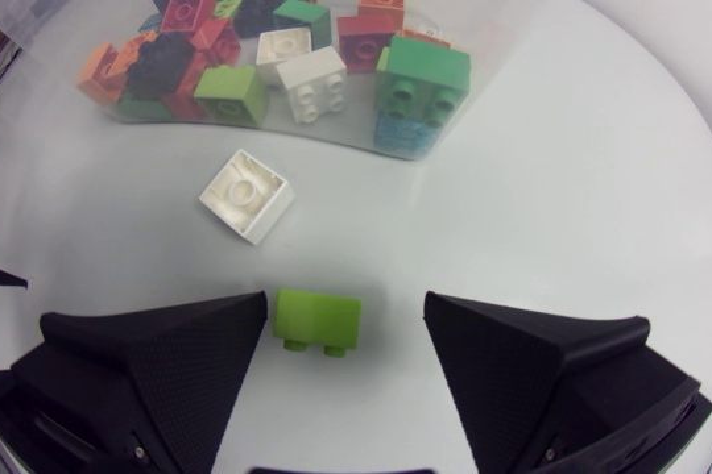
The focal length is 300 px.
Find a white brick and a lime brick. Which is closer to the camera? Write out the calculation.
White brick: pixel (245, 196), depth ≈ 13.1 cm
Lime brick: pixel (318, 320), depth ≈ 10.5 cm
Depths: 10.5 < 13.1
Closer: lime brick
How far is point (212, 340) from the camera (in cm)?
6.4
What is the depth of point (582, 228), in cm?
14.6
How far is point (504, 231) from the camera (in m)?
0.146
